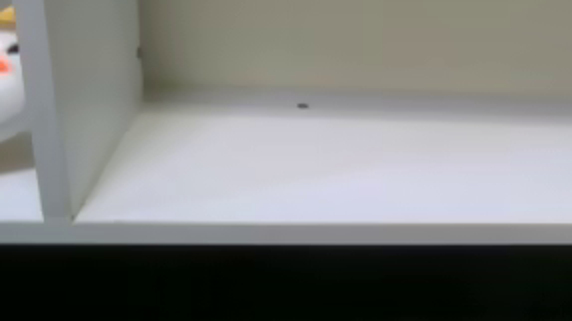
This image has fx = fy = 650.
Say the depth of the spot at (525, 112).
0.459 meters.
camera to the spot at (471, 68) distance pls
0.474 meters.
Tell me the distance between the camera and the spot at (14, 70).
0.333 meters.
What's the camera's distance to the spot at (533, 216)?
0.320 meters.
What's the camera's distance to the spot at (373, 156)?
0.386 meters.
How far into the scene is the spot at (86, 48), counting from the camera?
0.336 meters.
